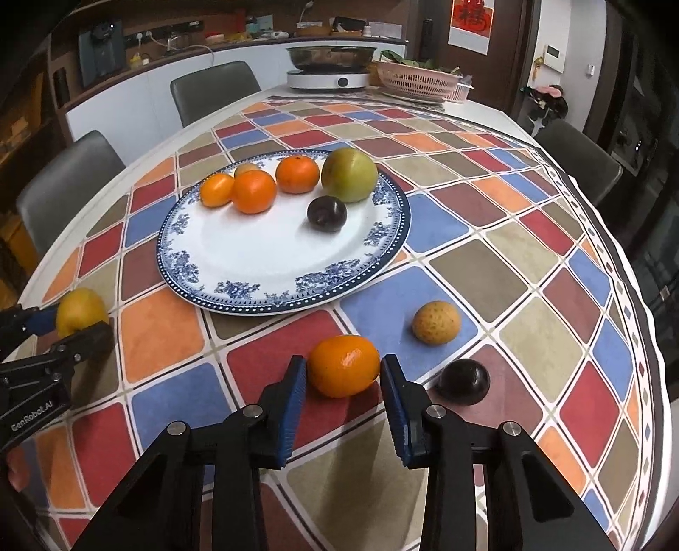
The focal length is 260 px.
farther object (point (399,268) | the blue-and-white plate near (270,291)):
point (399,268)
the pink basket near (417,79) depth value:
45.7 centimetres
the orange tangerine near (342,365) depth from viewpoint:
11.1 centimetres
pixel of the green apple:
(348,174)
